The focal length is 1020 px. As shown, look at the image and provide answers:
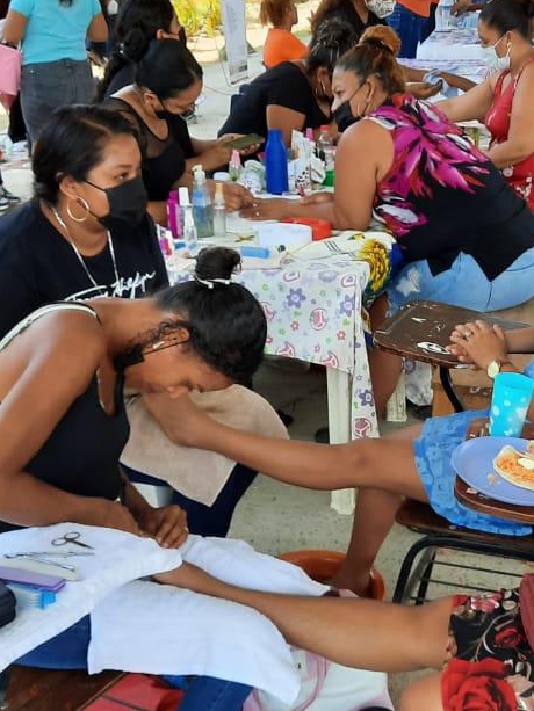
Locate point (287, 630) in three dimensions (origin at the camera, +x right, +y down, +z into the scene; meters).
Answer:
(0.04, 0.52, 1.91)

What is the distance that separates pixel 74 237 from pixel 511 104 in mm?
3125

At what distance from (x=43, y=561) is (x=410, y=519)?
934 mm

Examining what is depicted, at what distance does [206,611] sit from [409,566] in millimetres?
698

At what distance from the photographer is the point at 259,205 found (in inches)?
144

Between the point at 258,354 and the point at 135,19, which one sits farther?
the point at 135,19

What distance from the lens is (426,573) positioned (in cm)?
253

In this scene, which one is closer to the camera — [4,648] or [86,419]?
[4,648]

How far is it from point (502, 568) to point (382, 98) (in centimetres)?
168

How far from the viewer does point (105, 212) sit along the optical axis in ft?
8.17

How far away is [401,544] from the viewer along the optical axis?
3.13 metres

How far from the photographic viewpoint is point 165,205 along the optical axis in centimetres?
373

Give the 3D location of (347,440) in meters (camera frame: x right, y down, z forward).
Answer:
(0.27, 0.28, 3.34)

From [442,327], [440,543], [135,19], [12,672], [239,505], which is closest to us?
[12,672]

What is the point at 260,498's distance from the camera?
3.43 metres

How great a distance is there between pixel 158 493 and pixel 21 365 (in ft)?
3.77

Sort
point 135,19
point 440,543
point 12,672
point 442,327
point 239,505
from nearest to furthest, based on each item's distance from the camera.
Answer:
point 12,672 < point 440,543 < point 442,327 < point 239,505 < point 135,19

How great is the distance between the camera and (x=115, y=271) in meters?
2.64

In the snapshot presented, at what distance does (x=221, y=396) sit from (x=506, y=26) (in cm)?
313

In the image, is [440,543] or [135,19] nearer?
[440,543]

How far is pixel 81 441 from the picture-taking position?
6.53ft

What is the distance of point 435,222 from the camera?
3.57m

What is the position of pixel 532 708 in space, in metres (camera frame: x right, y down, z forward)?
(0.42, 0.56, 1.56)
